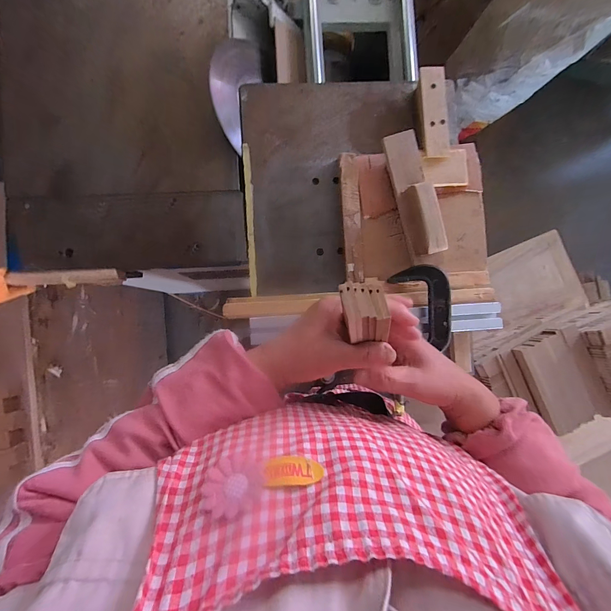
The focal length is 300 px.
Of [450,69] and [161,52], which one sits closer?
[161,52]

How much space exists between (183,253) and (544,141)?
5.004 ft

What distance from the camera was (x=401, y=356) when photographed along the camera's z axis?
295 millimetres

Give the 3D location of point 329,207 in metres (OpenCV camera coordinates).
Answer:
(0.039, -0.160, 0.495)

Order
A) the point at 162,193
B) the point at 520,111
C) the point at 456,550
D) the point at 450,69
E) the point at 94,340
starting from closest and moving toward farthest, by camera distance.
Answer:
the point at 456,550 < the point at 162,193 < the point at 94,340 < the point at 450,69 < the point at 520,111

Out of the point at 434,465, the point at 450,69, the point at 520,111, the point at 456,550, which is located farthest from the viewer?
the point at 520,111

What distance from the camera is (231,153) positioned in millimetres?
484

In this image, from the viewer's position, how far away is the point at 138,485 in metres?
0.199

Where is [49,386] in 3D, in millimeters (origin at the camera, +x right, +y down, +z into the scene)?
(-501, 159, 597)

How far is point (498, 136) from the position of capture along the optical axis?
1325 mm

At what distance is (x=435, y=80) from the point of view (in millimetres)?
477

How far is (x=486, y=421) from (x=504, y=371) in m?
0.321

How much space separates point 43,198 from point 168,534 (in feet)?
1.725

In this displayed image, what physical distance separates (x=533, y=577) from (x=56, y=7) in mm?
859

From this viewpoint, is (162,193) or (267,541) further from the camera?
(162,193)

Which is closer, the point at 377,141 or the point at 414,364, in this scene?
the point at 414,364

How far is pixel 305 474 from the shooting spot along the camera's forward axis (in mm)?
194

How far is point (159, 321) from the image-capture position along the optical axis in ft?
3.711

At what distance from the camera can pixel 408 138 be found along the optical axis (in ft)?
1.484

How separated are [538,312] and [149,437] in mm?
877

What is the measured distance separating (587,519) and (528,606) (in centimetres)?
8.4

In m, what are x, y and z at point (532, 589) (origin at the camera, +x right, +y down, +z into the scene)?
(0.122, 0.153, 0.163)

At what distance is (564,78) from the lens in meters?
1.160
